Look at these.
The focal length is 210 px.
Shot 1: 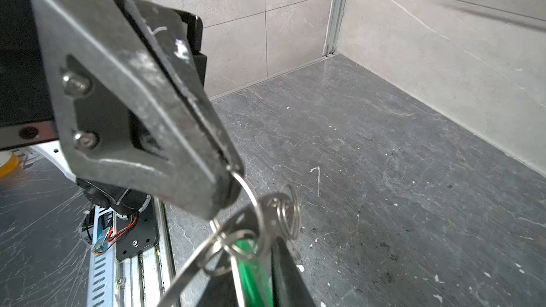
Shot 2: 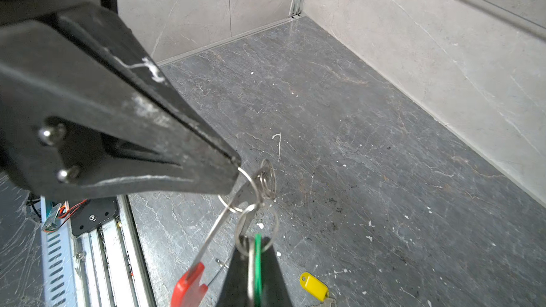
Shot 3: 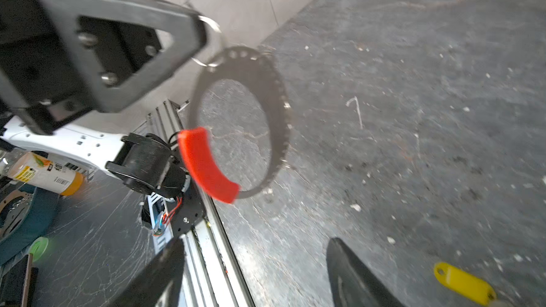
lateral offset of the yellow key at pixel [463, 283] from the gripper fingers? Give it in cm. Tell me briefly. Just about 22.5 cm to the right.
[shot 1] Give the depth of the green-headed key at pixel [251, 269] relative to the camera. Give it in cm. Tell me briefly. Maybe 7.1 cm.
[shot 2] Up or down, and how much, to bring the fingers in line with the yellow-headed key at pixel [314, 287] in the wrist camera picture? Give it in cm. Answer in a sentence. Nudge it 27.6 cm down.
